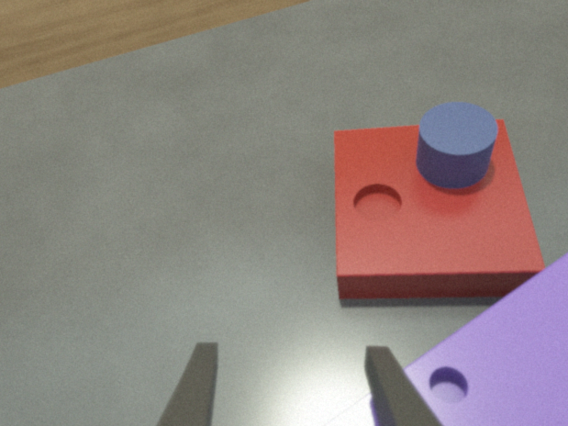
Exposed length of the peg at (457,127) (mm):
21 millimeters
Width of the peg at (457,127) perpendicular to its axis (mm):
30 millimeters
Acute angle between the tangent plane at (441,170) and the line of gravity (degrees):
0°
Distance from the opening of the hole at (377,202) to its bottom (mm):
6 millimeters
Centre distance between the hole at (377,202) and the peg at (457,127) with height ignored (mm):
39 millimeters
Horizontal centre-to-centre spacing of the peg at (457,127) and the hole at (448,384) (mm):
113 millimeters
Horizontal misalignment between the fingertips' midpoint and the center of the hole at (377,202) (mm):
95 millimeters
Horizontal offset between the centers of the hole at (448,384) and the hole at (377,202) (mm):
92 millimeters
